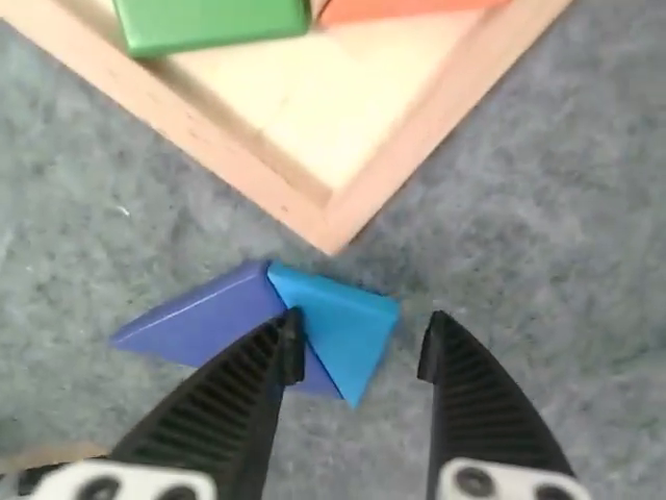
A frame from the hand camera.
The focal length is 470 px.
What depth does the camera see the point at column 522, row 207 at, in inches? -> 4.6
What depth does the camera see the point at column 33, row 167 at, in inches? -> 4.5
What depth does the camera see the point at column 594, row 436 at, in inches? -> 5.9
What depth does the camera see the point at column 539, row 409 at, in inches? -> 5.7
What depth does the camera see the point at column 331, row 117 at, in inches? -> 4.2
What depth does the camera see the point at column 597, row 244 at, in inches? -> 4.8
